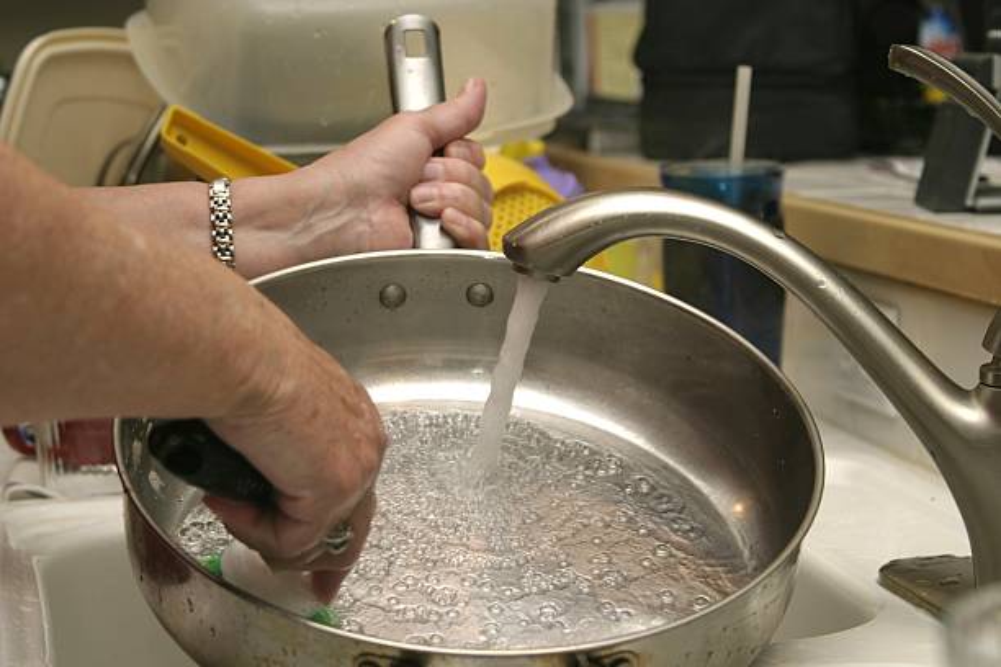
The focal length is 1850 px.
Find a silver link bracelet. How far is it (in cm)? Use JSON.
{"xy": [221, 221], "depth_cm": 125.3}
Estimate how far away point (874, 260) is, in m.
1.33
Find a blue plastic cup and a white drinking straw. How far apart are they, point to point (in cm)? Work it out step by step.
Blue plastic cup: at (720, 268), depth ≈ 137.8 cm
White drinking straw: at (740, 115), depth ≈ 134.8 cm
Offset across the image ≈ 11.2 cm
Depth offset = 137.8 - 134.8 = 3.0 cm
Distance = √(offset across the image² + depth offset²) = √(11.2² + 3.0²) = 11.6 cm
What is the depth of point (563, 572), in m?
1.06
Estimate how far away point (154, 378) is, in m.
0.86
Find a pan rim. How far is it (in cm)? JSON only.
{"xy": [527, 653], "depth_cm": 87.6}
